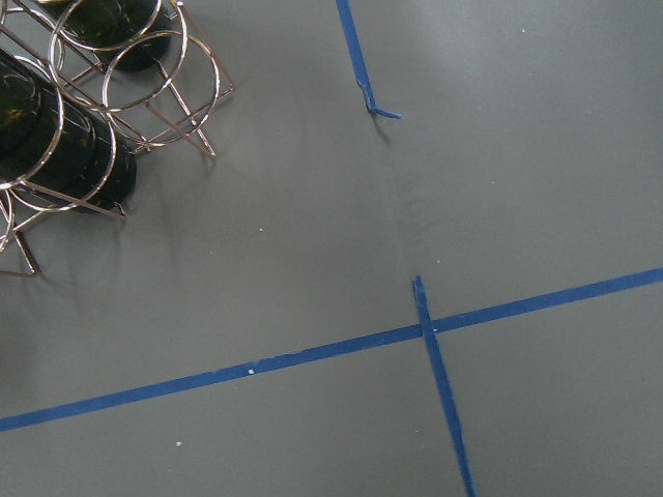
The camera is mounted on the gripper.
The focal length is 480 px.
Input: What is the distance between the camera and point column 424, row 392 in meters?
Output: 0.355 m.
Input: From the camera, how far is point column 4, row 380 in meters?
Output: 0.385 m.
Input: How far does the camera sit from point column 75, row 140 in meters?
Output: 0.313 m.
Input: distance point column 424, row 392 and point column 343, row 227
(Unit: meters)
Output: 0.138 m.
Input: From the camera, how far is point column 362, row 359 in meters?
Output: 0.362 m.
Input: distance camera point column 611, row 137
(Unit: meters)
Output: 0.367 m.
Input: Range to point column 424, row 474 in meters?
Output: 0.347 m.
